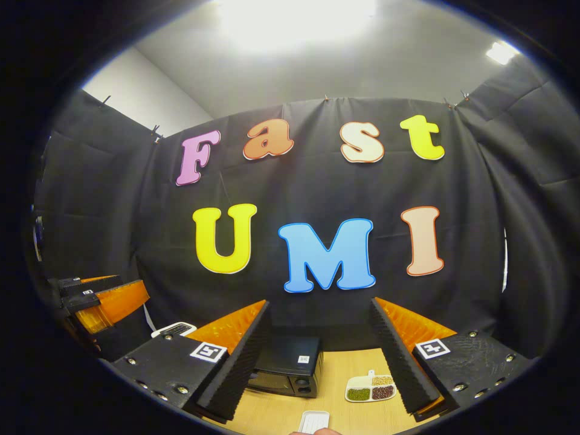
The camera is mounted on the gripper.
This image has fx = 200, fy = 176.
> How far is the surface at (203,248) from me, looking through this camera?
(a) 115.4 centimetres
(b) 50.8 centimetres
(c) 173.9 centimetres
(d) 76.5 centimetres
(d)
> How far is it from the surface at (330,257) over to the surface at (361,299)?
(a) 10.6 centimetres
(b) 21.5 centimetres
(b)
> Estimate the distance from the camera to the surface at (389,339).
(a) 8.1 centimetres
(b) 14.6 centimetres
(c) 2.4 centimetres
(d) 4.4 centimetres
(a)
> how far is it the surface at (211,167) to the surface at (389,339)
(a) 222.2 centimetres
(b) 94.2 centimetres
(c) 61.3 centimetres
(d) 144.7 centimetres
(b)
> Judging by depth only, is the surface at (211,167) nearer to the viewer than the surface at (361,299)?
(a) Yes
(b) No
(b)
